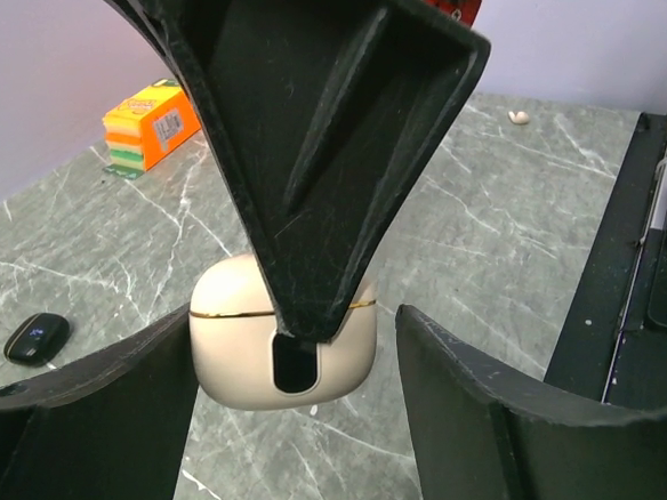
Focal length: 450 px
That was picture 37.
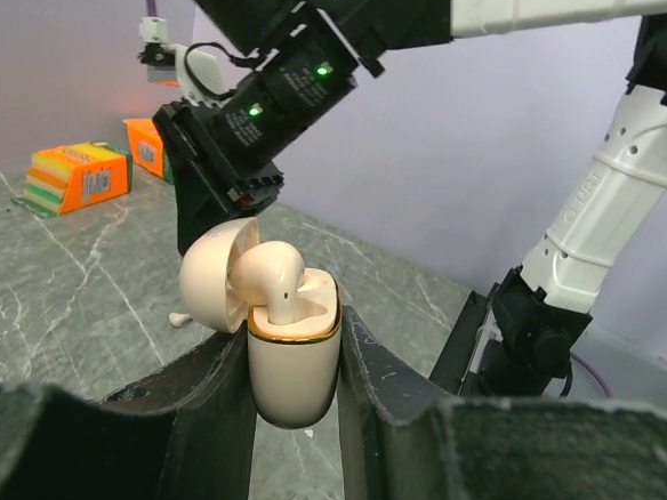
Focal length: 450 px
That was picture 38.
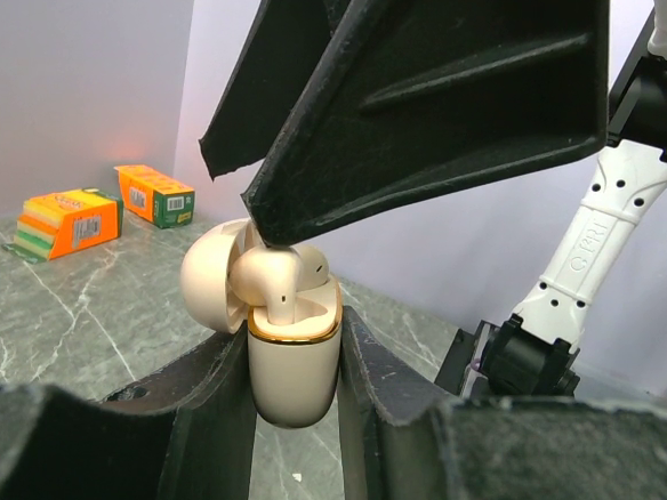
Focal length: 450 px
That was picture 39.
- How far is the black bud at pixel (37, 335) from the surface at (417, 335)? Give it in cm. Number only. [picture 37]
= 40.1
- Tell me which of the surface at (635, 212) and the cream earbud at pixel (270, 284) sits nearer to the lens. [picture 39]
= cream earbud at pixel (270, 284)
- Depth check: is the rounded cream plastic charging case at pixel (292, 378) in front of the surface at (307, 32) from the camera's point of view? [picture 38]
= Yes
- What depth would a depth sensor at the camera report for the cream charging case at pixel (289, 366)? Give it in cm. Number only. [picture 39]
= 10.1
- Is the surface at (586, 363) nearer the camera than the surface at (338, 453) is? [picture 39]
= No
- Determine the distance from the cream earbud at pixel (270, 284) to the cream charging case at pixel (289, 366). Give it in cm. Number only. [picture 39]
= 1.9
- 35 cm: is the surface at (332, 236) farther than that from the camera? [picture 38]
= Yes
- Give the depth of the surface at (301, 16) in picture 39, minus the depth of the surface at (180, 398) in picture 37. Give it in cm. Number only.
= 4.6
